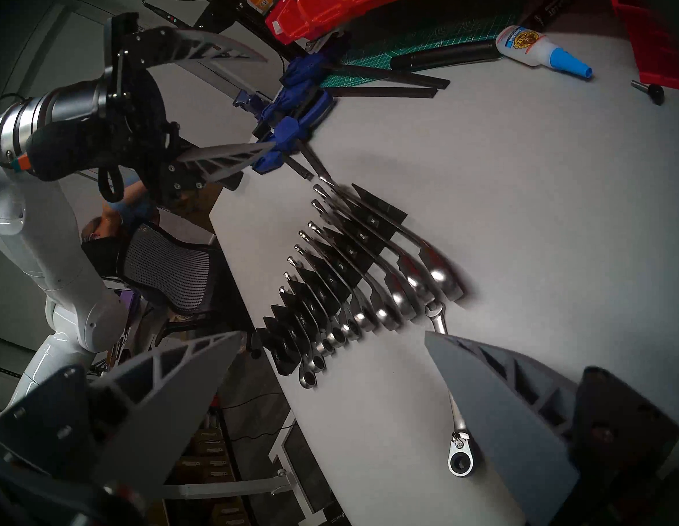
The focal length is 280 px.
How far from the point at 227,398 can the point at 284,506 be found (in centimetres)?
103.2

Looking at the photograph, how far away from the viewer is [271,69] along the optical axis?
6.600 ft

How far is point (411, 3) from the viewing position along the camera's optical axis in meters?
0.416

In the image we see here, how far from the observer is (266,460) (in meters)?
1.576

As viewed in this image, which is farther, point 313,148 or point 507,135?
point 313,148

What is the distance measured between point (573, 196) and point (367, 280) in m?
0.172

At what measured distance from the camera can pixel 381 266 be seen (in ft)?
0.828

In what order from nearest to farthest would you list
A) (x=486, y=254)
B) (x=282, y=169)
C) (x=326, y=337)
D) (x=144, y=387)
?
(x=144, y=387), (x=486, y=254), (x=326, y=337), (x=282, y=169)

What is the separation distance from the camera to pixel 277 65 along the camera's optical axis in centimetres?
200.4

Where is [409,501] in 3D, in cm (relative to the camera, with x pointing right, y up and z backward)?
(5.2, -17.3, -18.0)

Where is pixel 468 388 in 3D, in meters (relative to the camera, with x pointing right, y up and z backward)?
(0.039, -0.038, -0.081)

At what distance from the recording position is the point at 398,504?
18.4 cm

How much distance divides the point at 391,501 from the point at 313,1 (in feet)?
1.930

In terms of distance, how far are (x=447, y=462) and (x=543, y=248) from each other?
15.9 cm

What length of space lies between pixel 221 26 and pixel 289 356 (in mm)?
688

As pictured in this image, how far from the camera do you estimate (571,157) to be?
0.179m

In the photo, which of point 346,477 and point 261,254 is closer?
point 346,477

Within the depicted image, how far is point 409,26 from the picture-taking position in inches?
15.65

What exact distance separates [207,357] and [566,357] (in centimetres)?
18.9

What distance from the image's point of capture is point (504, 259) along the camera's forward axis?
196 millimetres

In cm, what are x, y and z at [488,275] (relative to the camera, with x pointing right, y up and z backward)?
(10.9, -0.9, -20.1)

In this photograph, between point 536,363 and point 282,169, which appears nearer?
point 536,363

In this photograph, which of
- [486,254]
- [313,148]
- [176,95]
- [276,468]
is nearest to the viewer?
[486,254]
